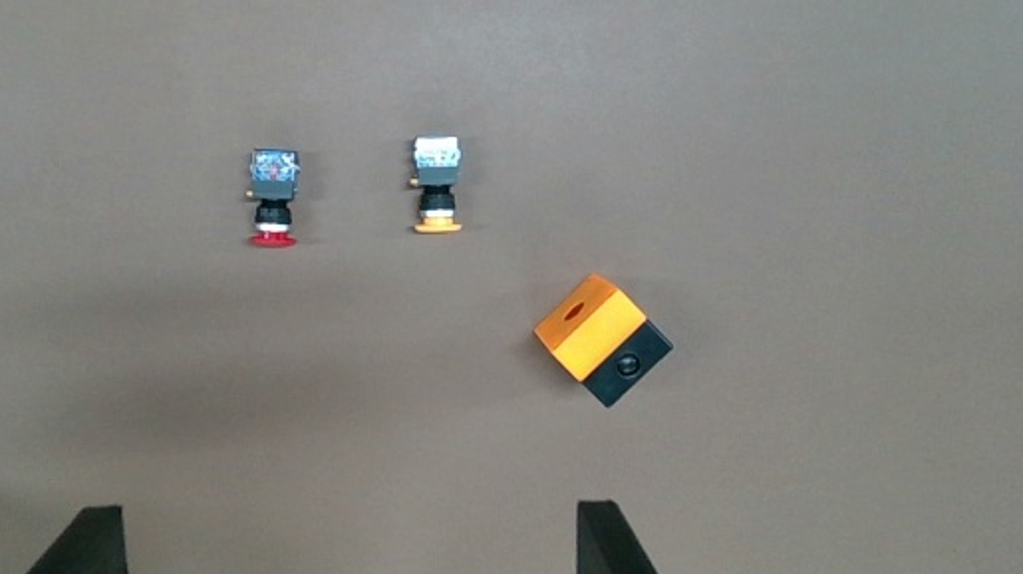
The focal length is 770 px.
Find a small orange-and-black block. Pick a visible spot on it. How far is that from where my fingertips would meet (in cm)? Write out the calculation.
Where the fingertips would meet: pixel (351, 517), depth: about 16.4 cm
Small orange-and-black block: pixel (602, 338), depth: about 58.7 cm
Forward = object depth - fingertip depth = 58.7 - 16.4 = 42.3 cm
Right of the fingertips: about 16.4 cm
Down from the fingertips: about 1.8 cm
Total distance = sqrt(forward^2 + right^2 + down^2) = sqrt(42.3^2 + 16.4^2 + 1.8^2) = 45.4 cm
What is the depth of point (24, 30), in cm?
61.9
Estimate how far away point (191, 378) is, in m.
0.661
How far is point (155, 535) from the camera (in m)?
0.678
